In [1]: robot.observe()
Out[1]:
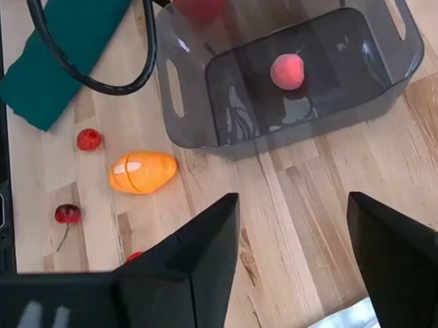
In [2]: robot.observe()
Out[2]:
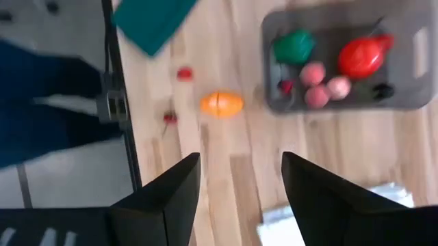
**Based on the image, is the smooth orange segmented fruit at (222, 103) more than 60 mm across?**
no

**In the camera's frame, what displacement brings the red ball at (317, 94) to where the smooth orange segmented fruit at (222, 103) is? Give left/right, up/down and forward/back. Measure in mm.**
141 mm to the left; 11 mm down; 26 mm forward

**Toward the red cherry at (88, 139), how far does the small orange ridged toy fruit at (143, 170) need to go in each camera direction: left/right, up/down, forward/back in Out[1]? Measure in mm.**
78 mm to the left; 31 mm up; 42 mm forward

